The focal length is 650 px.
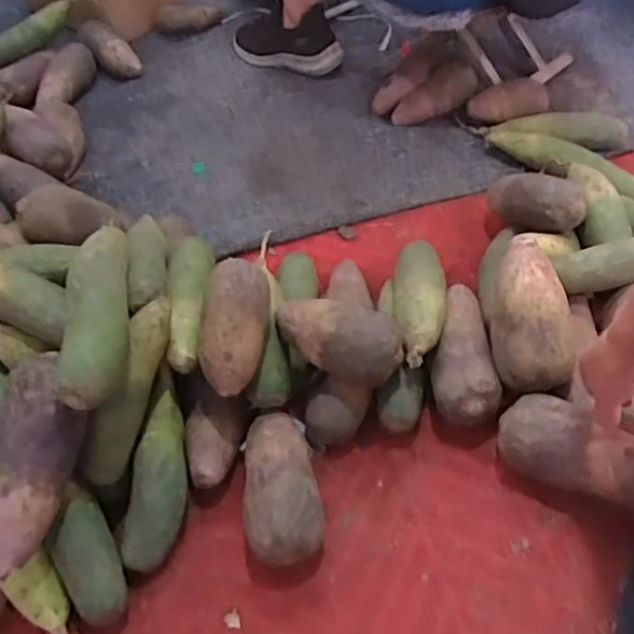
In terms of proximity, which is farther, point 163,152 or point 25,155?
point 163,152

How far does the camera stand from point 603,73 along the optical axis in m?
1.111

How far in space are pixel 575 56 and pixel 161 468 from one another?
1.014 metres

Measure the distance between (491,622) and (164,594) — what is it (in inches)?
11.92

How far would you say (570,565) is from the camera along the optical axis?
2.005 feet

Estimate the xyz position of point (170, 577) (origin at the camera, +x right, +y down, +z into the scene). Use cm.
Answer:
(-14.0, 24.9, 64.6)

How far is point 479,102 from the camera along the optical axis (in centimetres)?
99.4

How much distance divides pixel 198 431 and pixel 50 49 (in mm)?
938

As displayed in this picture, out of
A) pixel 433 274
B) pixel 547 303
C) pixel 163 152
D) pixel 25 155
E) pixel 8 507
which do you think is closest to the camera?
pixel 8 507

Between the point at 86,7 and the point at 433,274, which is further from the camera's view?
the point at 86,7

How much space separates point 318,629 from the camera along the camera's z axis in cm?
61.0

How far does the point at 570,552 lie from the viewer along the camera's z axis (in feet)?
2.033

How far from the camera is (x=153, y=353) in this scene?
0.644 meters

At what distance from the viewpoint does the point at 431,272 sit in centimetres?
72.2

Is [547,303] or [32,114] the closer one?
[547,303]

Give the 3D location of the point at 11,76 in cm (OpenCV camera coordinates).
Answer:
(-55.2, -43.6, 118.0)

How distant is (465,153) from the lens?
3.290ft

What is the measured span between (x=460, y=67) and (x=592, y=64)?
10.38 inches

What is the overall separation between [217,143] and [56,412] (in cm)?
65.4

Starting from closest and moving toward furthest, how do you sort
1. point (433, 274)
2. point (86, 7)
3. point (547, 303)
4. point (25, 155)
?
1. point (547, 303)
2. point (433, 274)
3. point (25, 155)
4. point (86, 7)

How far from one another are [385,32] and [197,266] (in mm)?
715

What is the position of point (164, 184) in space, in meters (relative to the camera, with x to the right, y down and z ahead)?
(-0.243, -0.211, 1.042)

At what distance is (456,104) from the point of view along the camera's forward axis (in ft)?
3.392
